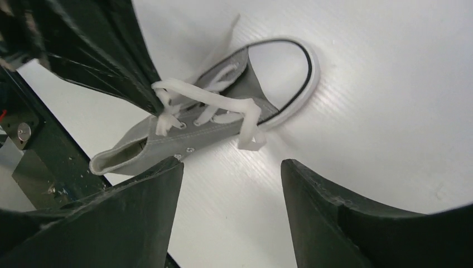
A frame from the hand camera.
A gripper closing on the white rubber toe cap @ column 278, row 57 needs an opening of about 0.048 metres.
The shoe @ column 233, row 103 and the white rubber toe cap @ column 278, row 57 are 0.090 metres apart.
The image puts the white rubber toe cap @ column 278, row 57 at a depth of 0.221 metres.
